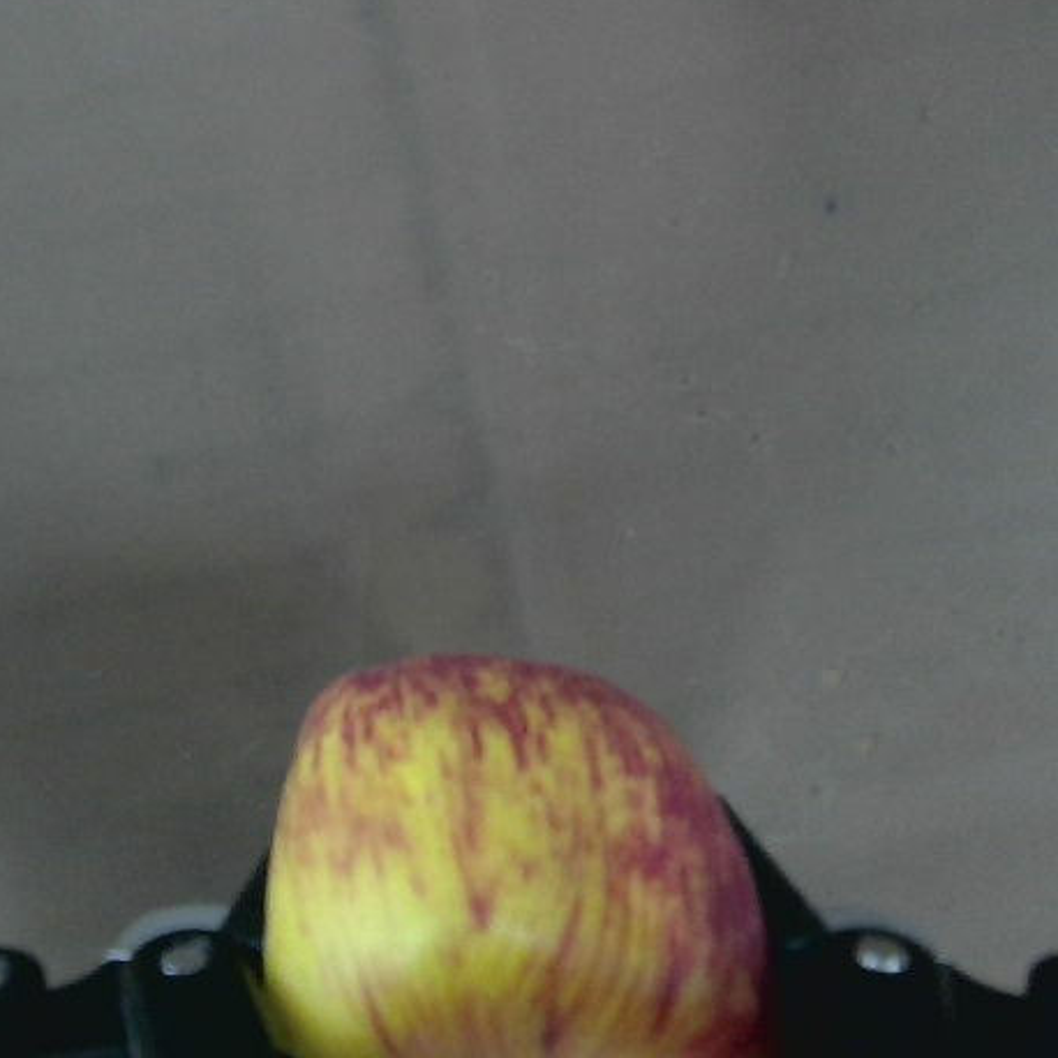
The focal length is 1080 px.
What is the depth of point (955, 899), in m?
0.195
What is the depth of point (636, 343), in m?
0.171
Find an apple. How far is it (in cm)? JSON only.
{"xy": [513, 874], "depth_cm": 11.0}
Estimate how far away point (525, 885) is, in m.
0.109
